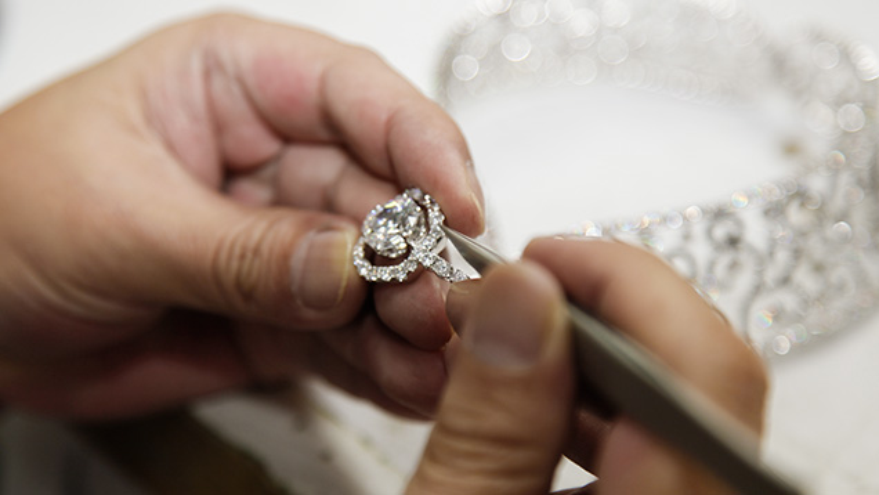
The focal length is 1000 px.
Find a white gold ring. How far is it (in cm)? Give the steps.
Position in the image: (404, 239)
Edge pixels: (354, 248), (444, 232)
Span in the image = sqrt((444 - 354)**2 + (248 - 232)**2) = 91 px
True span ~ 1.5 cm
Depth = focal length * true span / span in the image = 1000 * 1.5 / 91 = 16.5 cm
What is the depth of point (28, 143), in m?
0.181
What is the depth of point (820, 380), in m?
0.213
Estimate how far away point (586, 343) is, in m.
0.125
